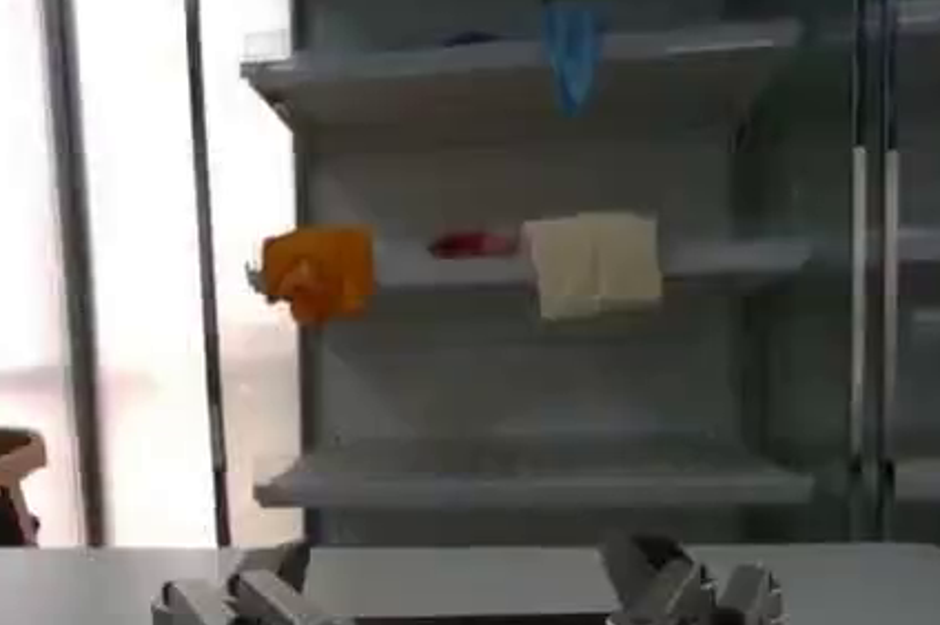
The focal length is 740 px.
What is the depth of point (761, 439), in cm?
141.0
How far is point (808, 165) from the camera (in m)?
1.141
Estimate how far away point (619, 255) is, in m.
1.135
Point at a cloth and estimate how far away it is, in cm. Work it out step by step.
Pixel: (595, 249)
Edge pixels: (534, 272), (657, 254)
Size in pixels = √((657 - 534)² + (272 - 254)²) = 124 px
Actual size ≈ 19.0 cm
Distance from the camera = focal length · actual size / size in pixels = 740 · 19.0 / 124 = 113.4 cm
